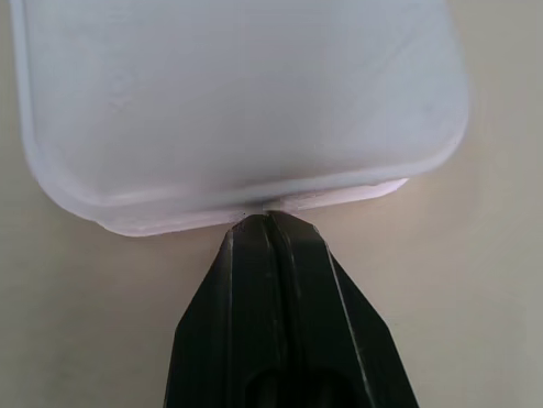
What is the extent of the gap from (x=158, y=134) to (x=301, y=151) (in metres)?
0.029

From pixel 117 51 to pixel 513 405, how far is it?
0.384 ft

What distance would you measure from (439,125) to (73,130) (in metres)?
0.076

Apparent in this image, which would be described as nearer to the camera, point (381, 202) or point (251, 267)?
point (251, 267)

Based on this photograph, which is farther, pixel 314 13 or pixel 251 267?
pixel 314 13

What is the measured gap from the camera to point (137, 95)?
8.7cm

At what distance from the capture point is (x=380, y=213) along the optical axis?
0.112m

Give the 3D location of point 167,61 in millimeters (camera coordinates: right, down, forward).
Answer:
(-22, -30, 89)

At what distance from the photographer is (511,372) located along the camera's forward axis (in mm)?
103

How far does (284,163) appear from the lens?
0.287ft

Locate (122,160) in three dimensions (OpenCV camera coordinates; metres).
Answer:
(-0.030, -0.009, 0.084)

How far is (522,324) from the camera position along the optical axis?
10.6 centimetres

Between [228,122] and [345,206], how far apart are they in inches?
1.57

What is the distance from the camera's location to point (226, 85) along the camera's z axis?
0.294 feet

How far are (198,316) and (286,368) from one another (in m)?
0.016

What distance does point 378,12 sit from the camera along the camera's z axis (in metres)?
0.098

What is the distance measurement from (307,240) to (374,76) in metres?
0.043

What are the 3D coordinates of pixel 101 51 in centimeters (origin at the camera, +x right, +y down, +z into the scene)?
(-3.6, -3.2, 8.8)

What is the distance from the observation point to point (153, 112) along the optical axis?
86 mm

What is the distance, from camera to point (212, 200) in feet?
0.281
